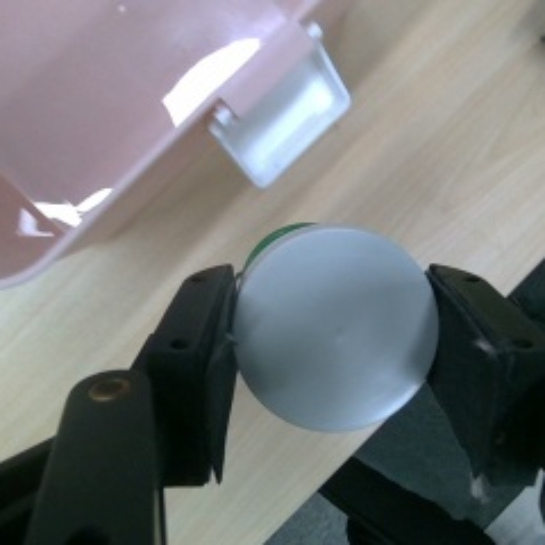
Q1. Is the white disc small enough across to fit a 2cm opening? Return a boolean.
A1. False

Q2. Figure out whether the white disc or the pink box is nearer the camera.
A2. white disc

